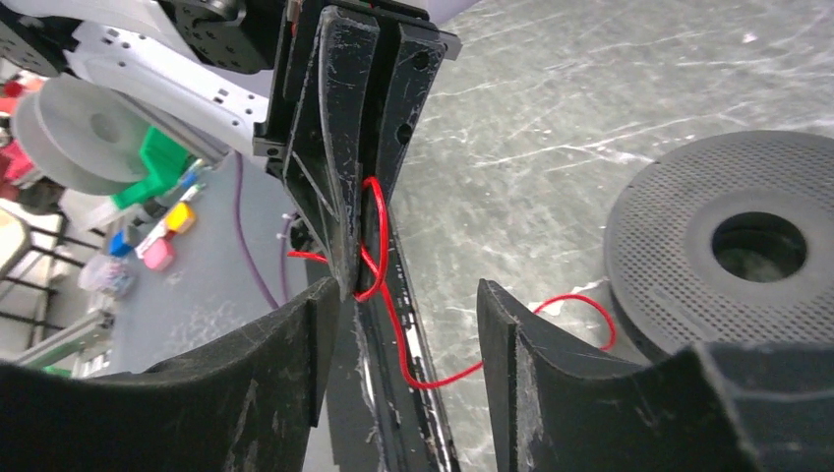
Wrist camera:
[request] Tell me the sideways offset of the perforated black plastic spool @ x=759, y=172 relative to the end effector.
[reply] Right: 25.5 centimeters
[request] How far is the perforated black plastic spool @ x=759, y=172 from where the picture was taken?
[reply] 31.5 centimeters
